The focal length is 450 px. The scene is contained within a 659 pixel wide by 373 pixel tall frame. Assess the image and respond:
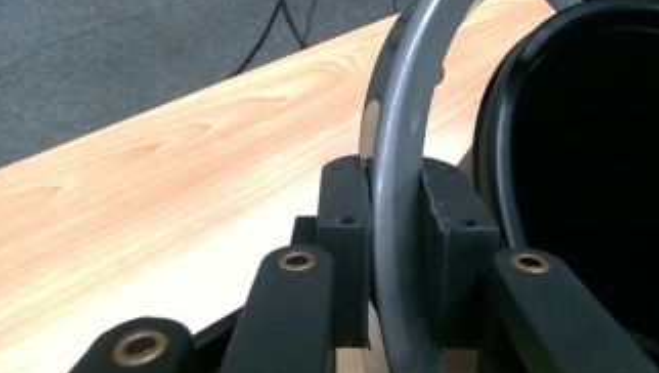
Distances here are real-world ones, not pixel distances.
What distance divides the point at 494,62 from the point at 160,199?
16.82 inches

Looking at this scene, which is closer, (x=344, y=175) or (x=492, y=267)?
(x=492, y=267)

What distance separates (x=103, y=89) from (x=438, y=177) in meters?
1.240

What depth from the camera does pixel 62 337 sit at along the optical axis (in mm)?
360

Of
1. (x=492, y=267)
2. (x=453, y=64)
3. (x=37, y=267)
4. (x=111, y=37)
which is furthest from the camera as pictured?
(x=111, y=37)

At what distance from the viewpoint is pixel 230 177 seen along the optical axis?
43.8 cm

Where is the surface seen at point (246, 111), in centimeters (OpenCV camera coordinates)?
(-8.5, -7.7, 47.1)

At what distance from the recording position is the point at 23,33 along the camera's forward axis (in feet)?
3.902

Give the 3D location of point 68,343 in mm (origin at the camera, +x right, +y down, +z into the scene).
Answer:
(-205, 124, 359)

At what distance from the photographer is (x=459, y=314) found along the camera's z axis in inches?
3.15

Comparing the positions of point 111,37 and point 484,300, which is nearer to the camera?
point 484,300

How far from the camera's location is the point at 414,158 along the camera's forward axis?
0.096 metres

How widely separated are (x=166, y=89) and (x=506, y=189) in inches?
45.94

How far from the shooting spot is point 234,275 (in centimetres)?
40.0

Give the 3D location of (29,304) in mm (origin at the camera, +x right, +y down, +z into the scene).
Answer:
(-238, 94, 366)

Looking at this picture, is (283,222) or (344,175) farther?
(283,222)

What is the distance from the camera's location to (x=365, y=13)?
1433mm

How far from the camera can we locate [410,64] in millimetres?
99

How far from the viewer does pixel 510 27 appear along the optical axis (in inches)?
23.26

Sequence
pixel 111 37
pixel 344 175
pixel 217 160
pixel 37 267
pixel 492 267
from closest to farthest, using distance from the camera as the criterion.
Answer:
pixel 492 267 < pixel 344 175 < pixel 37 267 < pixel 217 160 < pixel 111 37

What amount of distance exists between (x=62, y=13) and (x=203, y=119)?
1042mm

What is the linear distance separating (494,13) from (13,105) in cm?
109.6

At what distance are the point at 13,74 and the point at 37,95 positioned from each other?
8.3cm
